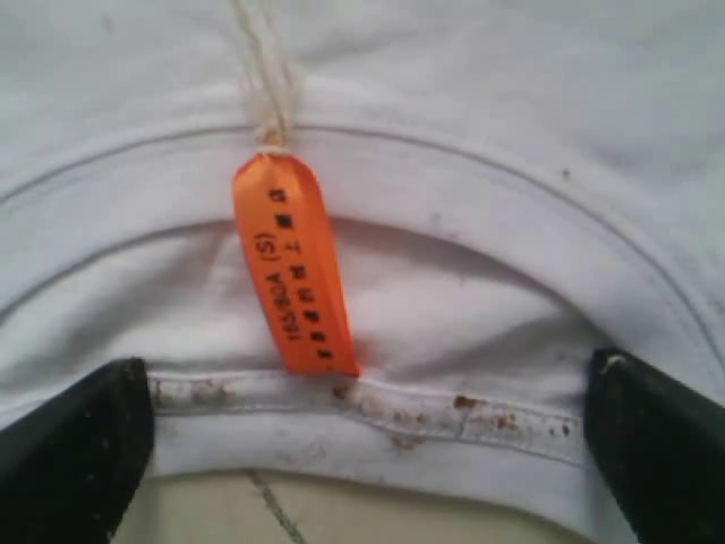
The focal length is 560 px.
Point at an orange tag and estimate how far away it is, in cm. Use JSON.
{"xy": [283, 223], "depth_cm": 10.0}
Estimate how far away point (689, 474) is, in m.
0.086
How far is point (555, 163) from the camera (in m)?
0.113
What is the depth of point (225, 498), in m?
0.129
